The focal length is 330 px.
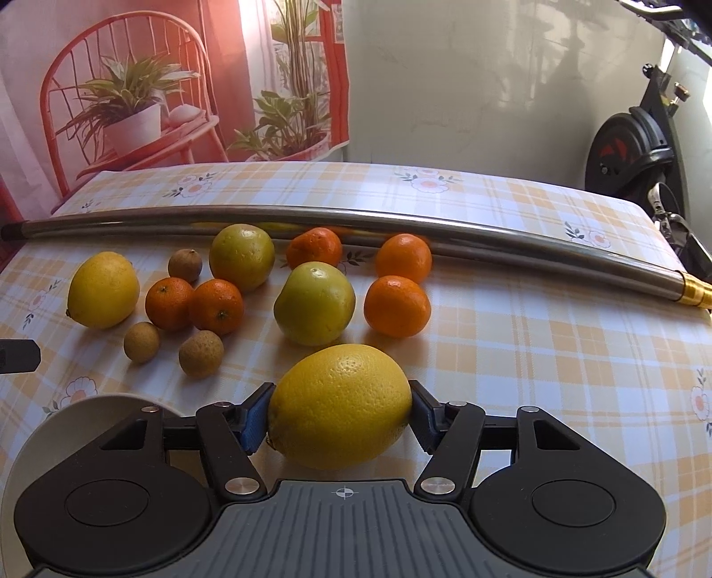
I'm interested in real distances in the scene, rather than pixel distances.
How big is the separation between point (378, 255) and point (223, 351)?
0.382 ft

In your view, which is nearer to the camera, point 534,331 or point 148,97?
point 534,331

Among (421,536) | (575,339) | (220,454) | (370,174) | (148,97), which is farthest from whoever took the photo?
(148,97)

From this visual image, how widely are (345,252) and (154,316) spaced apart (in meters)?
0.148

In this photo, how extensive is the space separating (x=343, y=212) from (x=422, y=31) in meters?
1.117

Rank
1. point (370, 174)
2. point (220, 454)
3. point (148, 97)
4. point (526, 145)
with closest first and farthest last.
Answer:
point (220, 454), point (370, 174), point (148, 97), point (526, 145)

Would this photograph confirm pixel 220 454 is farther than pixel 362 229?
No

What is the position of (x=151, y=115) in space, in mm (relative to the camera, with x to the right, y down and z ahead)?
(-421, -435, 555)

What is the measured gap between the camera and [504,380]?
17.5cm

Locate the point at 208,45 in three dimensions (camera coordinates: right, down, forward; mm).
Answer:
(-309, -626, 546)

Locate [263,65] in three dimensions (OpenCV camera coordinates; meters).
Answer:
(-0.206, -0.655, 0.688)

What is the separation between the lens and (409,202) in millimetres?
298

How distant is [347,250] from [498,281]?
11.7 cm

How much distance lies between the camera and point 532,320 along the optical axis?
0.655 feet

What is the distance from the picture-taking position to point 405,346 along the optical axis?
196mm

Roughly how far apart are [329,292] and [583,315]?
0.187 m

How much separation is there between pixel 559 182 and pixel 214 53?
134.8cm

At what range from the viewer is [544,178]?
112.5cm

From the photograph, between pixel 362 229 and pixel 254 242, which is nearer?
pixel 254 242

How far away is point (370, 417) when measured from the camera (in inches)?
4.27

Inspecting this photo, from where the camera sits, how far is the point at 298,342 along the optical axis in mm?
188

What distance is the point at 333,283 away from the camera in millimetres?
178

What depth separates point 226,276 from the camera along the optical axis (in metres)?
0.210
